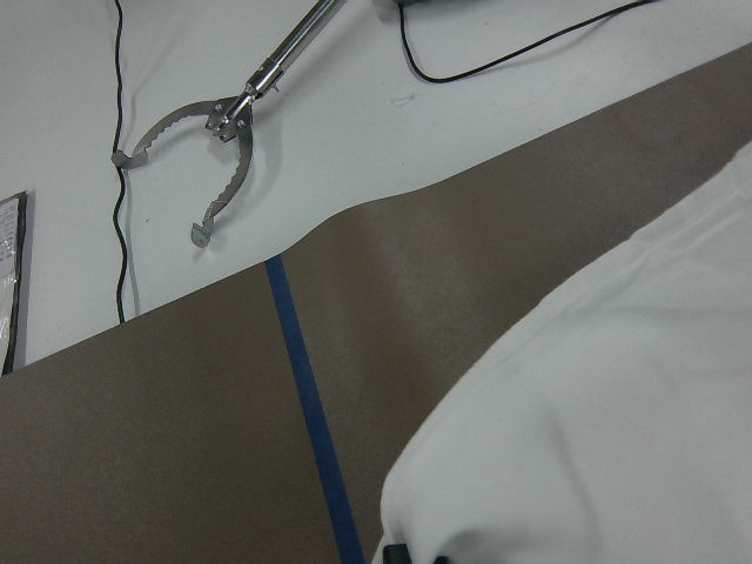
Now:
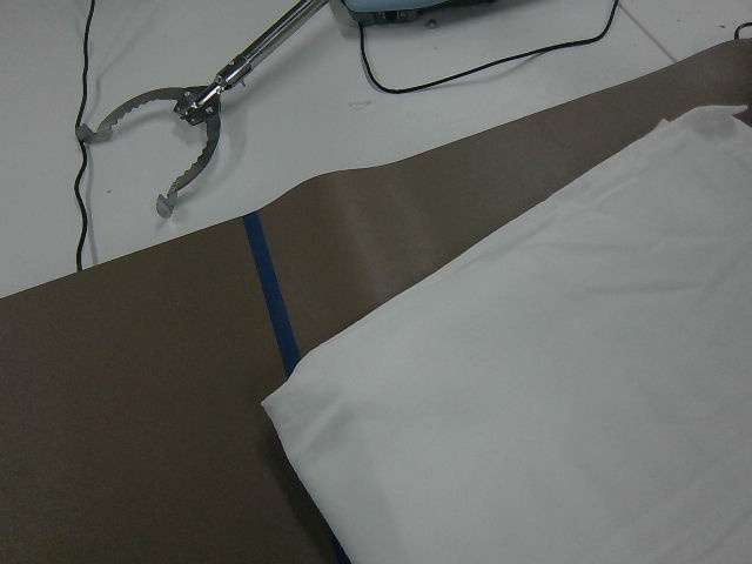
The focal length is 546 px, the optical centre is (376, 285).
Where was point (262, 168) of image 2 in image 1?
[299, 183]
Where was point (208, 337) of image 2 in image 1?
[232, 410]
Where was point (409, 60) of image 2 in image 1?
[456, 41]
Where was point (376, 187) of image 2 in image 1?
[414, 217]
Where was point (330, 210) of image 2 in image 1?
[362, 250]
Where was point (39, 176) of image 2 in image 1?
[80, 208]
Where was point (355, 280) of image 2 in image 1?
[392, 336]
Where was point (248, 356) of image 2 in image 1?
[275, 433]
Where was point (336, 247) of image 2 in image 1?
[370, 295]
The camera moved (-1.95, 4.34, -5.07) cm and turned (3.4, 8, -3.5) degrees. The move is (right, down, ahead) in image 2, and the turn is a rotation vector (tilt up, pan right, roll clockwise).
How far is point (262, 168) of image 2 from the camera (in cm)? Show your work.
Match in image 1: (299, 183)
Lens distortion: small
With the camera's turn undone = (299, 183) rotated by (-3.4, -8, 3.5) degrees = (226, 207)
Parallax in y = 207 − 168 = 39 px
Pixels from centre = 207 − 285 = -78 px
Depth = (focal length × move down − pixels from centre × move ahead) / parallax = (546 × 4.34 − (-78) × (-5.07)) / 39 = (2369.64 − 395.46) / 39 = 1974.18 / 39 = 50.6 cm
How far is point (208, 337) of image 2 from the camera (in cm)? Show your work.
Match in image 1: (232, 410)
Lens distortion: small
With the camera's turn undone = (232, 410) rotated by (-3.4, -8, 3.5) degrees = (135, 440)
Parallax in y = 440 − 337 = 103 px
Pixels from centre = 440 − 285 = 155 px
Depth = (focal length × move down − pixels from centre × move ahead) / parallax = (546 × 4.34 − 155 × (-5.07)) / 103 = (2369.64 − (-785.85)) / 103 = 3155.49 / 103 = 30.6 cm
